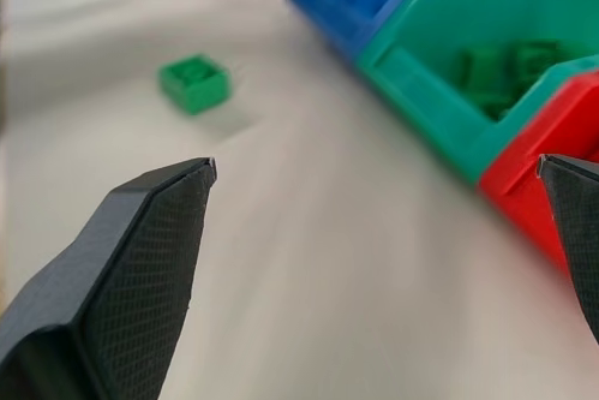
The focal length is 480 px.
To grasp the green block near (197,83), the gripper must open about 3.9 centimetres.
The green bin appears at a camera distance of 26.8 centimetres.
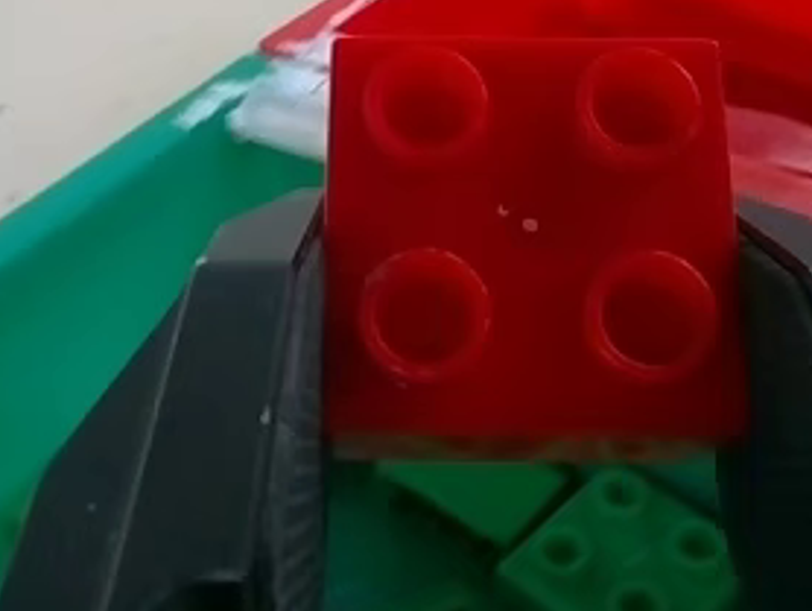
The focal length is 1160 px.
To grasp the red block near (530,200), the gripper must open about 3.1 centimetres.
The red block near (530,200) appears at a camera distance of 9.0 centimetres.
